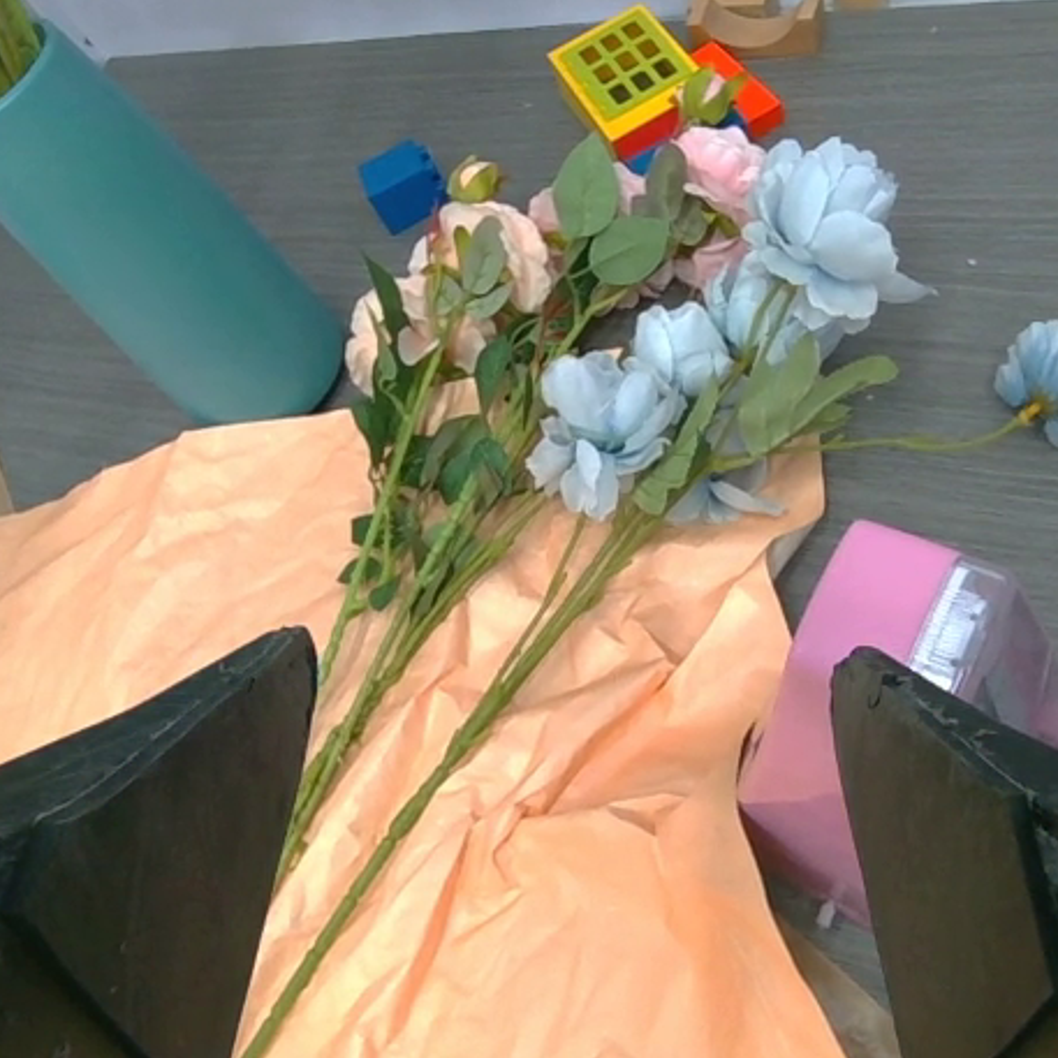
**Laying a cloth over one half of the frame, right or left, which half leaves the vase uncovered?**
Right

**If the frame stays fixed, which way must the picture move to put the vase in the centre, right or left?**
Right

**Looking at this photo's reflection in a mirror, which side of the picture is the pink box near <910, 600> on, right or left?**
Left

